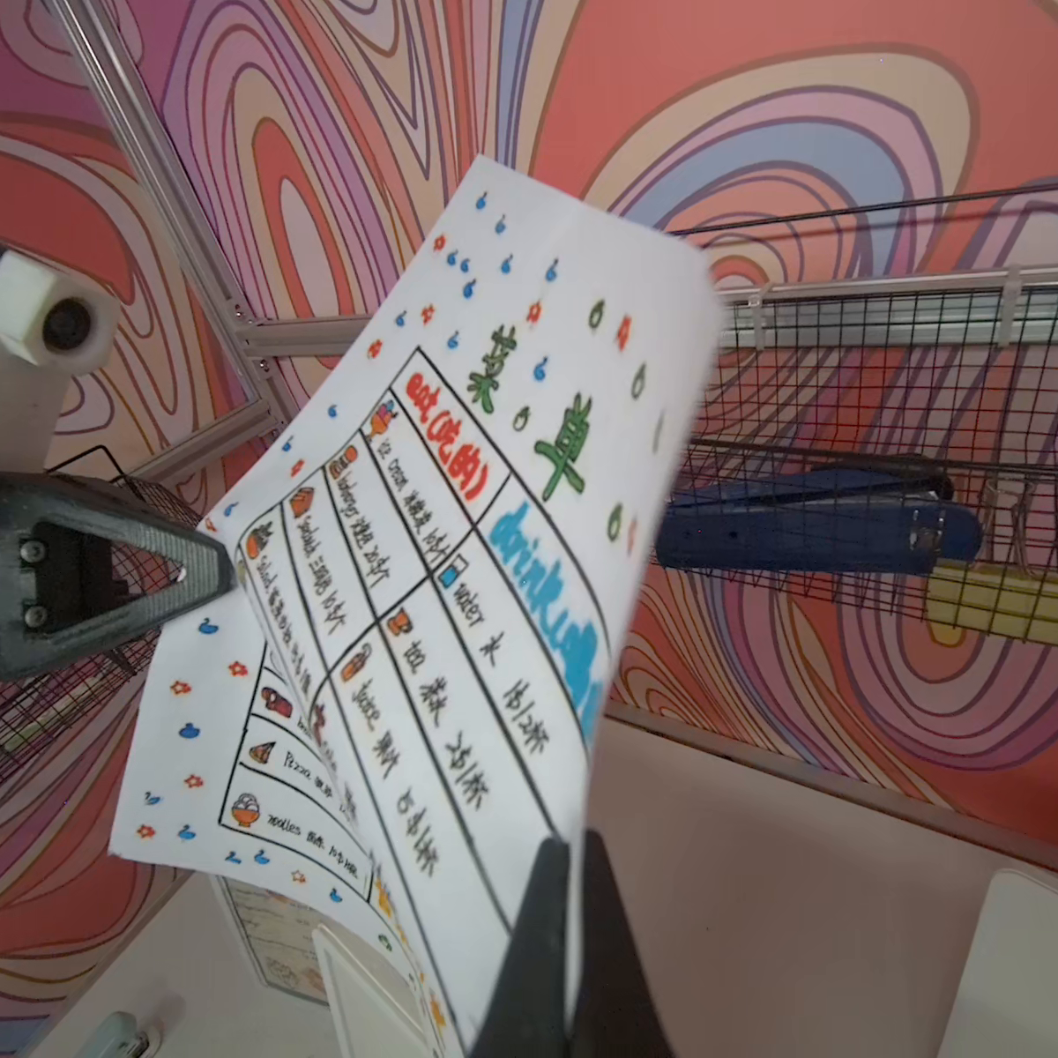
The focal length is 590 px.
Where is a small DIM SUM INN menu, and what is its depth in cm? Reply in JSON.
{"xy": [368, 718], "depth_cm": 15.3}
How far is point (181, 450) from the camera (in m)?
0.673
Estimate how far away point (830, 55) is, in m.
0.345
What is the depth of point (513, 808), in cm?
11.3
